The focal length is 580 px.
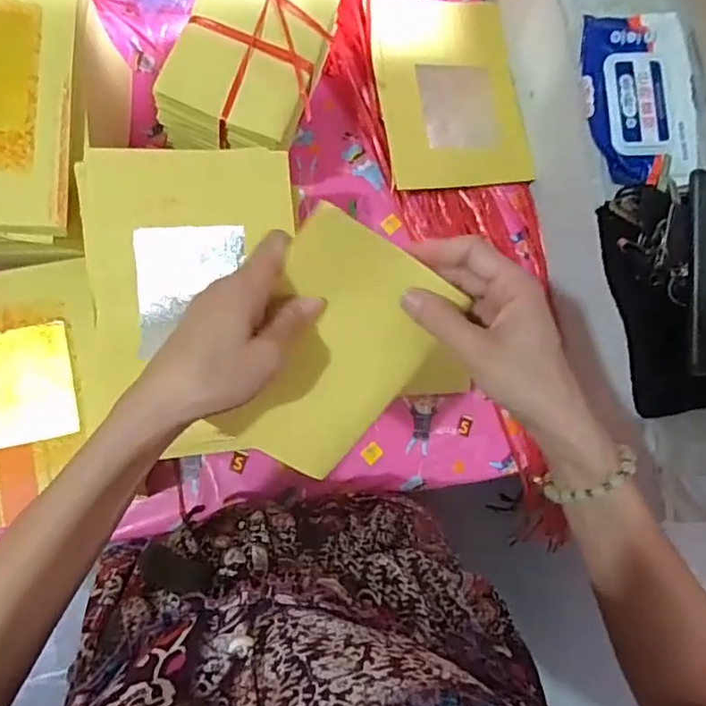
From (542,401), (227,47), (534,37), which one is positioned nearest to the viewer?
(542,401)

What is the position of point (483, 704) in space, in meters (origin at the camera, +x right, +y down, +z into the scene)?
(0.050, 0.135, 0.223)

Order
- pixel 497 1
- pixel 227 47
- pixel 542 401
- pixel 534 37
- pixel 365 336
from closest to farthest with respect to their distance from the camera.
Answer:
pixel 542 401 → pixel 365 336 → pixel 227 47 → pixel 534 37 → pixel 497 1

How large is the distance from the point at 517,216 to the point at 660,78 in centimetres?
18.8

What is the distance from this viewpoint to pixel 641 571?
339 millimetres

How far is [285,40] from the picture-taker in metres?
0.539

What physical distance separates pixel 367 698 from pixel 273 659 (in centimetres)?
6.6

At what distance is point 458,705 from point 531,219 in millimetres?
564

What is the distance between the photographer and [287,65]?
536 mm

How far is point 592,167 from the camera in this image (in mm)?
557

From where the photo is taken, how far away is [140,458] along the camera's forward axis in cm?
29.9

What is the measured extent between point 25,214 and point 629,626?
0.527 metres

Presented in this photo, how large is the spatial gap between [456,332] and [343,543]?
0.191 m

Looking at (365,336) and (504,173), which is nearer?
(365,336)

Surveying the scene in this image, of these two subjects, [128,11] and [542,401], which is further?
[128,11]

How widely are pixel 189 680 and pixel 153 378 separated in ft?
0.480

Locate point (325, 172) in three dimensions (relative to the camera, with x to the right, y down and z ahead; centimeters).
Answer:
(-3.1, -20.5, 66.1)

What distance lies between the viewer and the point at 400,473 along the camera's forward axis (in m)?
0.630

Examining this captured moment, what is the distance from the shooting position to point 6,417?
52.9 cm

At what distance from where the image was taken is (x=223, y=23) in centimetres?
52.9

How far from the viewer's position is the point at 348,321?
1.203ft

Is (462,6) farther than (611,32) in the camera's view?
Yes

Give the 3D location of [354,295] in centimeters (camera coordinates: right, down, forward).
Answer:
(0.1, -3.6, 35.9)
